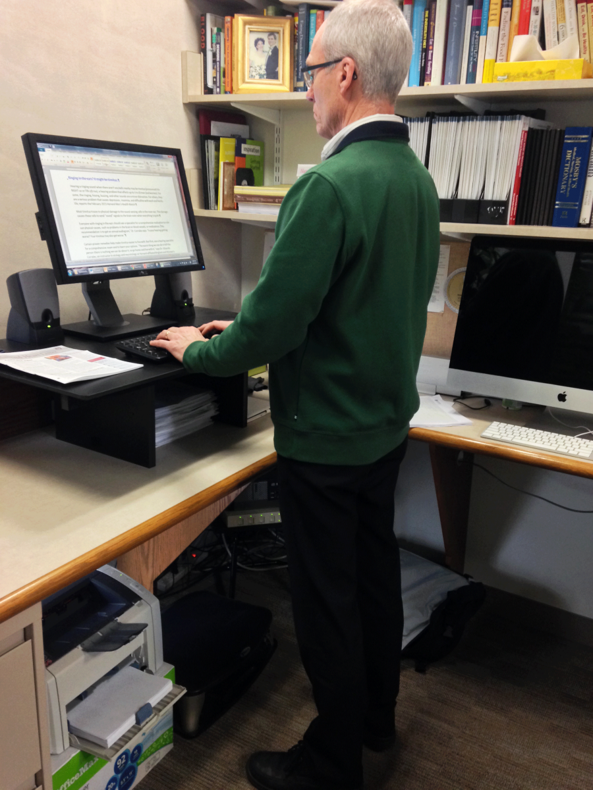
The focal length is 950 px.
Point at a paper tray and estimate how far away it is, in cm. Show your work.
Location: (132, 730)
Endpoints: (82, 750), (186, 690)
Size in pixels = √((186 - 82)² + (750 - 690)²) = 120 px
Physical size ≈ 28.1 cm
Depth = focal length × physical size / size in pixels = 950 × 28.1 / 120 = 222.5 cm
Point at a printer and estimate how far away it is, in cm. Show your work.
Location: (96, 642)
Endpoints: (51, 751), (130, 579)
Size in pixels = √((130 - 51)² + (751 - 579)²) = 189 px
Physical size ≈ 44.9 cm
Depth = focal length × physical size / size in pixels = 950 × 44.9 / 189 = 225.7 cm
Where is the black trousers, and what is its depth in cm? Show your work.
Location: (344, 602)
Endpoints: (339, 467), (351, 782)
Size in pixels = √((351 - 339)² + (782 - 467)²) = 315 px
Physical size ≈ 75.5 cm
Depth = focal length × physical size / size in pixels = 950 × 75.5 / 315 = 227.7 cm
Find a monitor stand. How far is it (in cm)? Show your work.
Location: (111, 317)
Endpoints: (64, 324), (175, 324)
Size in pixels = 175 - 64 = 111 px
Physical size ≈ 29.5 cm
Depth = focal length × physical size / size in pixels = 950 × 29.5 / 111 = 252.5 cm
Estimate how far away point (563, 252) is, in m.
2.628
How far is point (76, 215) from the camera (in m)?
2.341
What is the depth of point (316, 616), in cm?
223.9
